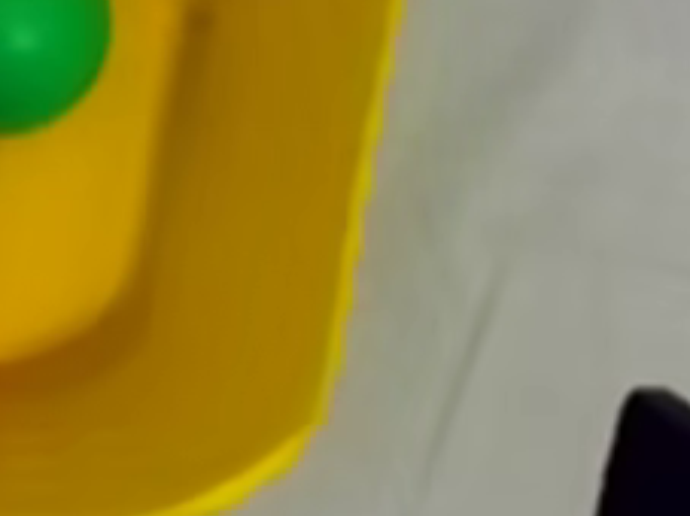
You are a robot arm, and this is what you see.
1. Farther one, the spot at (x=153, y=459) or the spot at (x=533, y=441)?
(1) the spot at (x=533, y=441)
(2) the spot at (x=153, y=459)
1
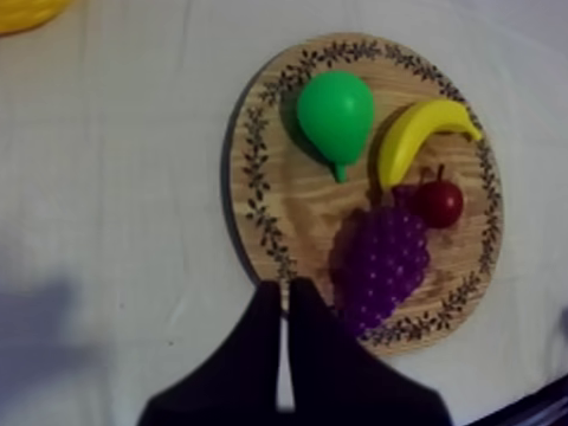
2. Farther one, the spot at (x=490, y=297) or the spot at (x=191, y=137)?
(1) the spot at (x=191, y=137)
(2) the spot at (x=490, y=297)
2
